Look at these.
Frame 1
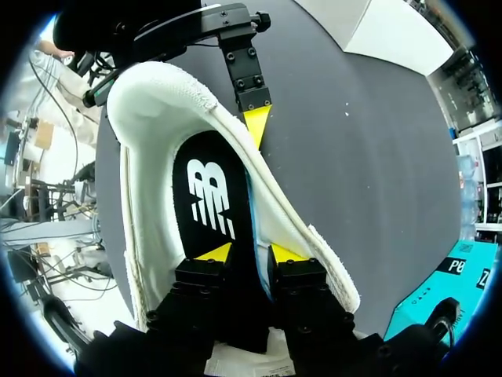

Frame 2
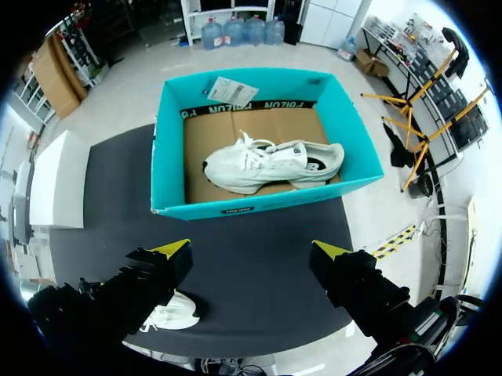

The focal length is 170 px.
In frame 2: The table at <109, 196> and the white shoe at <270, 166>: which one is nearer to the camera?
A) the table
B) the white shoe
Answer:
B)
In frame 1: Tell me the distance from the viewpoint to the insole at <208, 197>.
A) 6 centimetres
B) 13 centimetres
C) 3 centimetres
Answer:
B)
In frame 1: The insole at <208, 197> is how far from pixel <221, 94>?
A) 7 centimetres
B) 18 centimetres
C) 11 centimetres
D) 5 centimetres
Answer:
C)
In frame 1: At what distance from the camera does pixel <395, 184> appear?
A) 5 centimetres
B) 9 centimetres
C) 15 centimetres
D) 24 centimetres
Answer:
C)
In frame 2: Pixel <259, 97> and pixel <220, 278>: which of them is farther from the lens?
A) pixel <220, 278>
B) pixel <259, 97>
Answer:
B)
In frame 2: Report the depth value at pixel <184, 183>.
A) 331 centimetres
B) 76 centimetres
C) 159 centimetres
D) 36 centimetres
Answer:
D)
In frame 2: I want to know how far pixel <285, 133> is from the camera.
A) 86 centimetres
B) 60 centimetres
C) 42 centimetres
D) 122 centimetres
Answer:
C)
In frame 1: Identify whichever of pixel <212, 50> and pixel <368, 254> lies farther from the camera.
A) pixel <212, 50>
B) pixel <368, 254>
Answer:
A)
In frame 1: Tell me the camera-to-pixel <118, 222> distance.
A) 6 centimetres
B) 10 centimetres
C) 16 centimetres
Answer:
C)
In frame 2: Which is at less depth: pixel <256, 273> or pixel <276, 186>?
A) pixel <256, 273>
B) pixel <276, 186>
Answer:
A)
